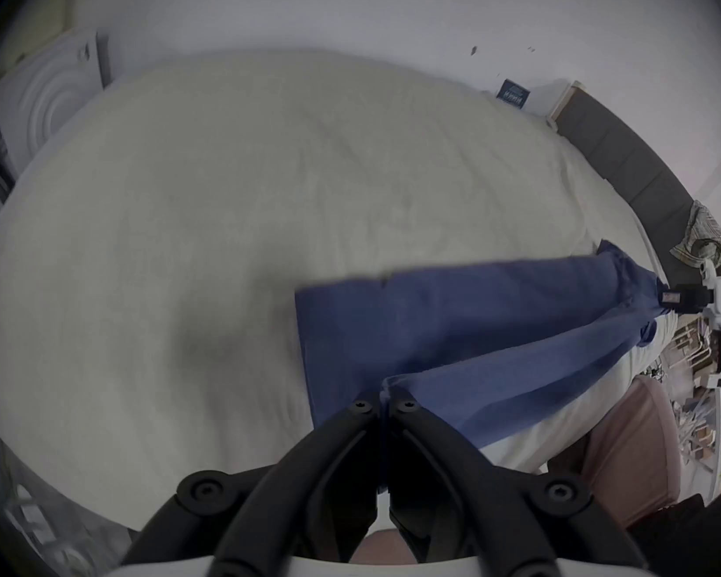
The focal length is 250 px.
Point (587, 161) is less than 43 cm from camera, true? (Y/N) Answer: N.
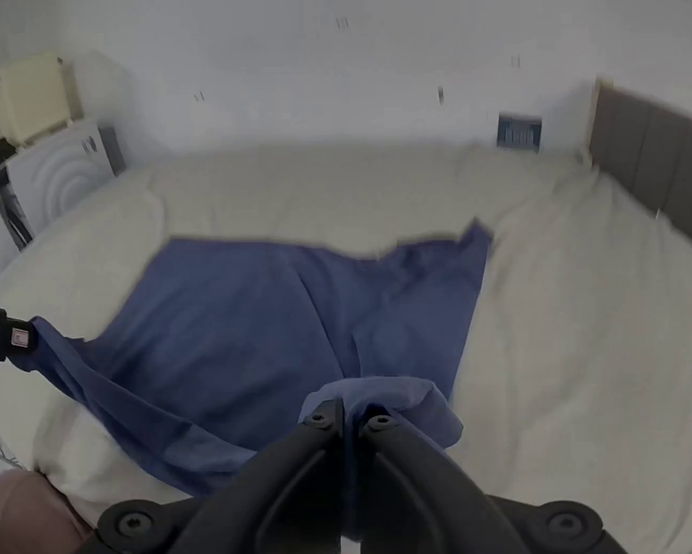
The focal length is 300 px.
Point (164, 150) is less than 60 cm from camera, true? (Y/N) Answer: N.
